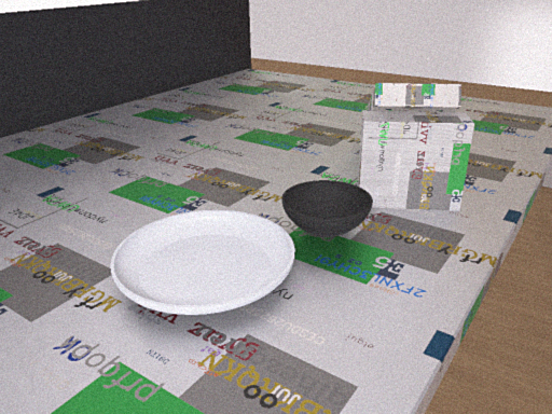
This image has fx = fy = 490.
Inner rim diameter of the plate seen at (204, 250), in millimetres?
165 mm

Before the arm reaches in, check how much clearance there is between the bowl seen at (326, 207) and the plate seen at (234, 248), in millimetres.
15 mm

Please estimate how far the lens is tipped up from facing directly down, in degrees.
63 degrees

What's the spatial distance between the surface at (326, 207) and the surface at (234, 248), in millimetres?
125 mm

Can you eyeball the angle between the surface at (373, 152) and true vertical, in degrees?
0 degrees

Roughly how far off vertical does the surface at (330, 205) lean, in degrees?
46 degrees

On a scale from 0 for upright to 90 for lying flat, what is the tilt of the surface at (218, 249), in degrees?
90 degrees

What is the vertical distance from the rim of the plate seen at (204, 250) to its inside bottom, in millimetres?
18 mm

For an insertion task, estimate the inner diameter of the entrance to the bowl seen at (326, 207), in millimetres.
91 mm

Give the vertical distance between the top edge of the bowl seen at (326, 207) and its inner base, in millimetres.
34 mm

